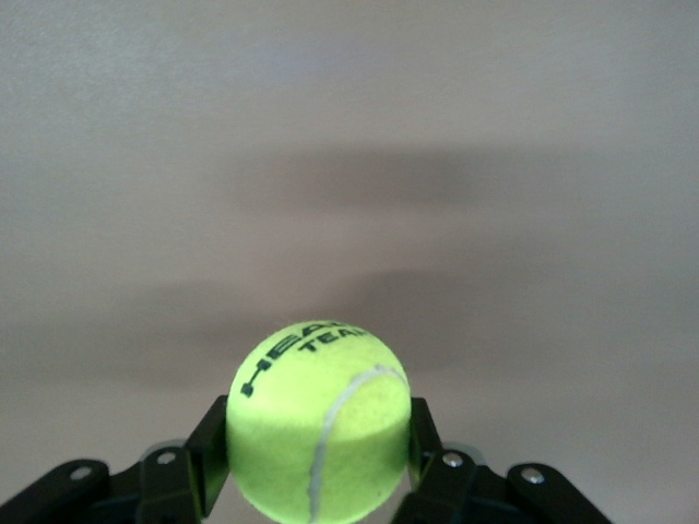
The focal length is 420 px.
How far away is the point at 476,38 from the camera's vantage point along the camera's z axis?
0.201 m

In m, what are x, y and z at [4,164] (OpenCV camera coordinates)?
(-0.160, -0.046, 0.193)

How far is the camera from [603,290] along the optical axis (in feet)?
0.828

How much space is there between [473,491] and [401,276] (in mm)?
139

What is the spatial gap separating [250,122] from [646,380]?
11.57 inches

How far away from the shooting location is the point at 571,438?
0.286m

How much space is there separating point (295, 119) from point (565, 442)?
0.271m

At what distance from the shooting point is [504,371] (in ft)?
0.859

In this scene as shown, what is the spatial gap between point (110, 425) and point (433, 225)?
0.215 meters

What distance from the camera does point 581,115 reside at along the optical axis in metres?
0.218

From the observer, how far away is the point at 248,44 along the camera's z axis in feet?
0.623

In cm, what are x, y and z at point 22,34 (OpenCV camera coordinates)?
(-14.0, -9.7, 17.8)

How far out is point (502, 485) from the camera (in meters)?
0.108

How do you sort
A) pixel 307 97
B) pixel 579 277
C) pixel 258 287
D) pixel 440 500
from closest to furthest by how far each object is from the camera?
pixel 440 500, pixel 307 97, pixel 258 287, pixel 579 277

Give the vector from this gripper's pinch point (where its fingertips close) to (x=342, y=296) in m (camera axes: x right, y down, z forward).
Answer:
(0.005, -0.042, 0.069)

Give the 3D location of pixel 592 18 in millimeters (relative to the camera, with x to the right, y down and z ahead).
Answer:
(117, -120, 204)

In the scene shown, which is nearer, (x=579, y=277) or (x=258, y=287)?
(x=258, y=287)

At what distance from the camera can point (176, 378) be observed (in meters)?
0.236

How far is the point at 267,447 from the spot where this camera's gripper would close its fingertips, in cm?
4.2

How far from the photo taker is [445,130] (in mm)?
212

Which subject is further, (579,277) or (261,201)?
(579,277)

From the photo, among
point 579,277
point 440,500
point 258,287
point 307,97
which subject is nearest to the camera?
point 440,500

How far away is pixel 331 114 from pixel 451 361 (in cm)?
15.8

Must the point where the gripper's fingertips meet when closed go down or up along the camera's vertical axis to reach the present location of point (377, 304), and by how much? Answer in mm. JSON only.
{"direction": "up", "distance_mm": 37}

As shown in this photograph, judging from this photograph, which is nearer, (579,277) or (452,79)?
(452,79)

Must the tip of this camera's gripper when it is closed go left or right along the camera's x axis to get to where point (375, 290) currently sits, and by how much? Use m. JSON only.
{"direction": "right", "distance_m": 0.023}

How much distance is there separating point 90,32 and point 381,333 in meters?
0.201
